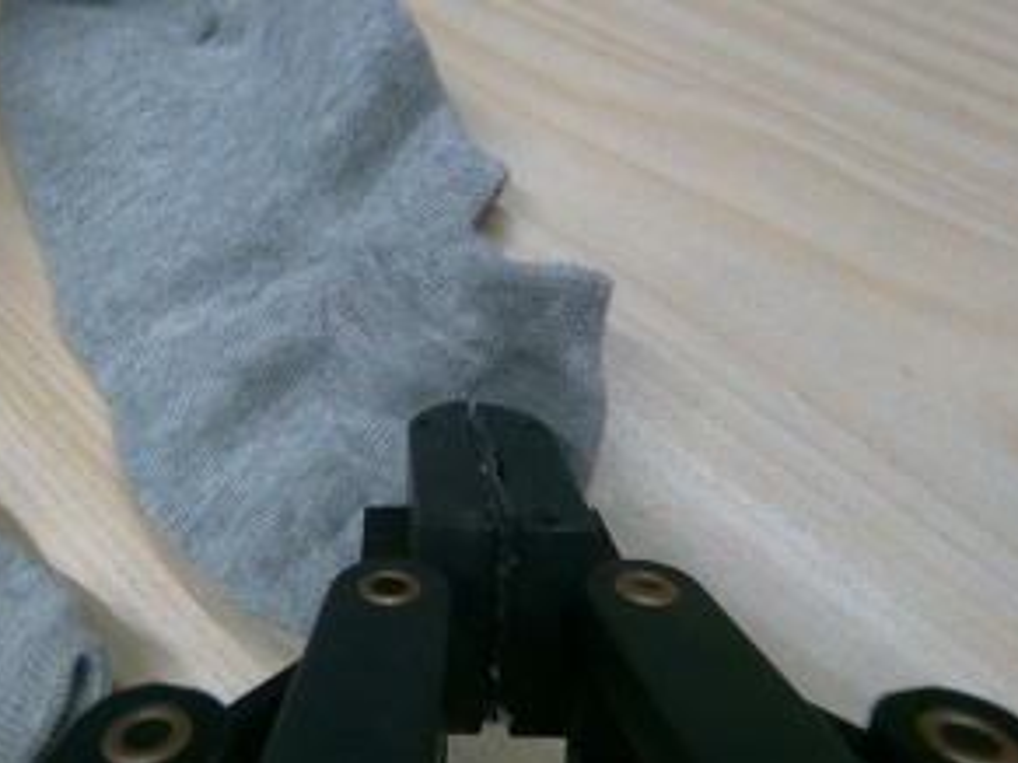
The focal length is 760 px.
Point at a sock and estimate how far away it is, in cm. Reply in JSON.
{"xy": [260, 180], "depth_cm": 12.9}
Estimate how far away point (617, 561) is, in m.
0.072
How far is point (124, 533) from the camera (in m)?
0.119
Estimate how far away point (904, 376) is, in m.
0.115
